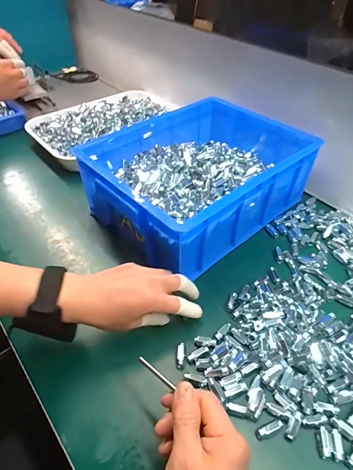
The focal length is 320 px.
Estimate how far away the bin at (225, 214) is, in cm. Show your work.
Opposite edges: (102, 223), (322, 141)
True size ≈ 42.3 cm
Size in pixels = √((322 − 102)² + (223 − 141)²) = 235 px
Distance from the camera = focal length × true size / size in pixels = 320 × 42.3 / 235 = 57.6 cm
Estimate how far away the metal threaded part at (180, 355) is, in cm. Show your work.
Opposite edges: (181, 343), (180, 369)
True size ≈ 3.2 cm
Size in pixels = √((181 − 180)² + (369 − 343)²) = 26 px
Distance from the camera = focal length × true size / size in pixels = 320 × 3.2 / 26 = 39.4 cm
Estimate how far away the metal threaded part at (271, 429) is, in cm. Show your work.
Opposite edges: (255, 436), (282, 422)
True size ≈ 3.2 cm
Size in pixels = √((282 − 255)² + (436 − 422)²) = 30 px
Distance from the camera = focal length × true size / size in pixels = 320 × 3.2 / 30 = 34.1 cm
